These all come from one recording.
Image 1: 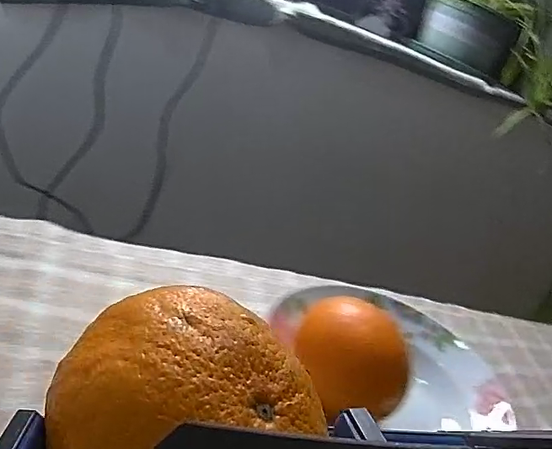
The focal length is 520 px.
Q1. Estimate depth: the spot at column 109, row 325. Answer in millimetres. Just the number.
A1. 104

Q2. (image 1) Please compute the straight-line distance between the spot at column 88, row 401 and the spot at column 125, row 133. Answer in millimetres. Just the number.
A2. 552

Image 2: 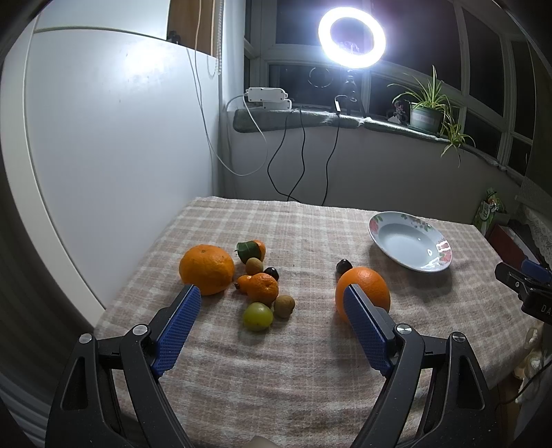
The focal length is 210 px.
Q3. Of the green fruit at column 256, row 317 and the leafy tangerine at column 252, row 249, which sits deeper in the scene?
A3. leafy tangerine

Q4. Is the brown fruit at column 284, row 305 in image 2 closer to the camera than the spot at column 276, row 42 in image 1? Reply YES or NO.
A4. YES

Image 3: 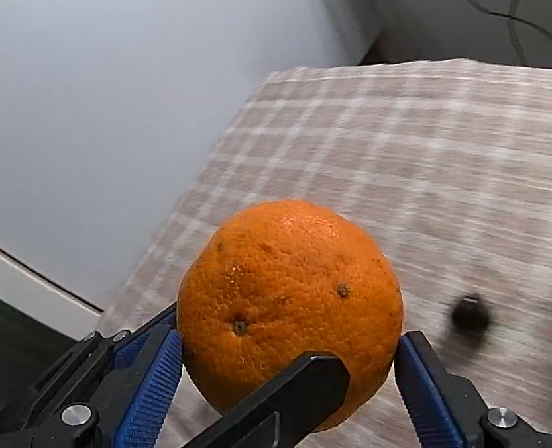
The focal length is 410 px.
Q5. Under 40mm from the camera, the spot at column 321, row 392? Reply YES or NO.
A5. NO

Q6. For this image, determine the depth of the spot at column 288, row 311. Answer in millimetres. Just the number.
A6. 102

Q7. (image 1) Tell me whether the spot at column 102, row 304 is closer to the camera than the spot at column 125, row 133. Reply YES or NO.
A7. YES

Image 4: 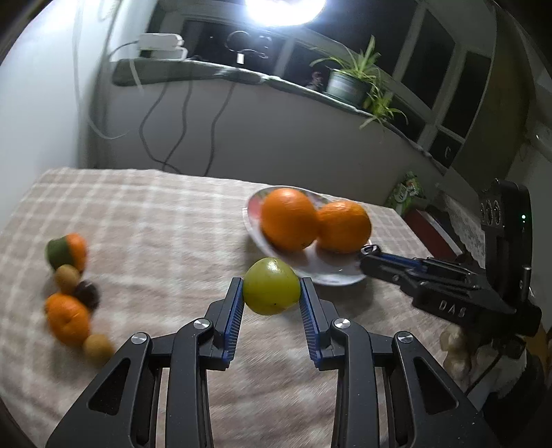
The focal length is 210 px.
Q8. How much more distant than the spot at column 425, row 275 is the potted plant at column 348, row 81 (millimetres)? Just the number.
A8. 429

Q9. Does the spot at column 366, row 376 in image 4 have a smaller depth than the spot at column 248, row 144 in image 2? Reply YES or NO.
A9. YES

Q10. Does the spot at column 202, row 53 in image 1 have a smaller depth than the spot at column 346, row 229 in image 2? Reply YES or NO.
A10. NO

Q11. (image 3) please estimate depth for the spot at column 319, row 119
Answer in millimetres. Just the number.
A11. 367

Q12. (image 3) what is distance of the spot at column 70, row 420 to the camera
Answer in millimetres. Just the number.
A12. 70

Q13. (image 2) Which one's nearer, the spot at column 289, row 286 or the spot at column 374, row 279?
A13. spot at column 374, row 279

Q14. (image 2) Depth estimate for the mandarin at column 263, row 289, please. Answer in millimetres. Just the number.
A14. 241

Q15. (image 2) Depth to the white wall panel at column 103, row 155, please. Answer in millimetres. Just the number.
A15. 222

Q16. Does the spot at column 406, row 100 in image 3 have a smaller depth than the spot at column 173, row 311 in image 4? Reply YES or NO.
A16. NO

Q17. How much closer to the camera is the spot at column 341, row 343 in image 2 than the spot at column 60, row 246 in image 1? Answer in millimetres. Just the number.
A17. 133

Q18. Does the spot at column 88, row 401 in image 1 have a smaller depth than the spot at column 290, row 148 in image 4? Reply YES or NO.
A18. YES

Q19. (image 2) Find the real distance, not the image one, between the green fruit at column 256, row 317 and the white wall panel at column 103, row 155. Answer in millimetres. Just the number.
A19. 306

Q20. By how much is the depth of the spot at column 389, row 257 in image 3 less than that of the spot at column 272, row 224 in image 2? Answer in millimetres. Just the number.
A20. 164

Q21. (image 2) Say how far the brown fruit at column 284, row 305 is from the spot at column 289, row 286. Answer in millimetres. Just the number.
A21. 51

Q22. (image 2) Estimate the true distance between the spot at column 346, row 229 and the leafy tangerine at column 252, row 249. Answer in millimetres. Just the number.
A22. 204

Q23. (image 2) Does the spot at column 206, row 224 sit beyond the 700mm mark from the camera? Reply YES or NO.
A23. NO

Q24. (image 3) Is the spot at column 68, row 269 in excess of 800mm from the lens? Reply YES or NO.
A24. NO

